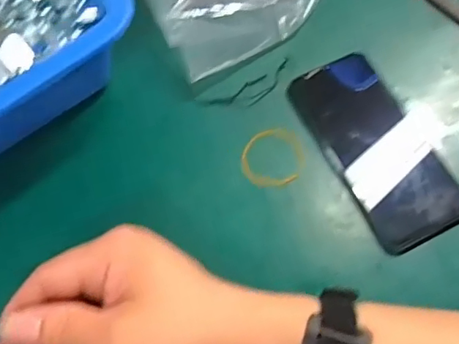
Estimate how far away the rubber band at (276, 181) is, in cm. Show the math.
Endpoints: (240, 159), (304, 159)
True size: about 4.9 cm
Size in pixels = 304 - 240 = 64 px
Focal length: about 540 px
Depth = focal length * true size / size in pixels = 540 * 4.9 / 64 = 41.3 cm
